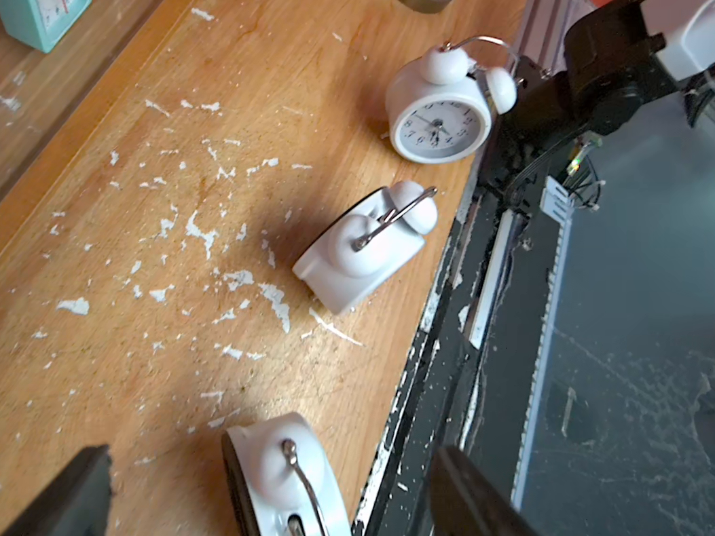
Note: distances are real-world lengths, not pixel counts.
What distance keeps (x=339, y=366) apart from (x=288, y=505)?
0.445 ft

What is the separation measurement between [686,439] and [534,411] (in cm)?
19.0

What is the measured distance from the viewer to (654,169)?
0.65 meters

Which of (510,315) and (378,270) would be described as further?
(510,315)

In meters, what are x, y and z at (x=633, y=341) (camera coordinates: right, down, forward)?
(0.267, 0.064, 0.535)

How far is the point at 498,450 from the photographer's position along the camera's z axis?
16.15 inches

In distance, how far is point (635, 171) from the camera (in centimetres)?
62.9

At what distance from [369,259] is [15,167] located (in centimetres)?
23.5

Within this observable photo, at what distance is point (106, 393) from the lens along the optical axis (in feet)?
0.87

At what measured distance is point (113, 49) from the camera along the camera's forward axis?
0.31m

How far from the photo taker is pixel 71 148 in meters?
0.26

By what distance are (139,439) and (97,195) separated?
0.15 m

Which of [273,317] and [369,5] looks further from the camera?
[369,5]

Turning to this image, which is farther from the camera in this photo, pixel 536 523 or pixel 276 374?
pixel 536 523

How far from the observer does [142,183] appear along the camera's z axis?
0.990 feet

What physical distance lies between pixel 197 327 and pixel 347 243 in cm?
12.0

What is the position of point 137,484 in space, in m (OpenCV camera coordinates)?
(-0.130, 0.119, 0.264)

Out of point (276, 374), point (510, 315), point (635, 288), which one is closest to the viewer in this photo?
point (276, 374)

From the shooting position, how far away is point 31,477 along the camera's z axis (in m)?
0.24

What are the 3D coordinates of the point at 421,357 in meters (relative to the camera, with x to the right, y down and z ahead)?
(0.047, 0.065, 0.397)

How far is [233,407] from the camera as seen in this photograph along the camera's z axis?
0.30 m

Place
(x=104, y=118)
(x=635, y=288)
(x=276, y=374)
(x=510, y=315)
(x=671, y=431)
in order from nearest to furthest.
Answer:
(x=104, y=118) < (x=276, y=374) < (x=510, y=315) < (x=671, y=431) < (x=635, y=288)

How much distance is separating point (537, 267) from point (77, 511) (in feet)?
1.54
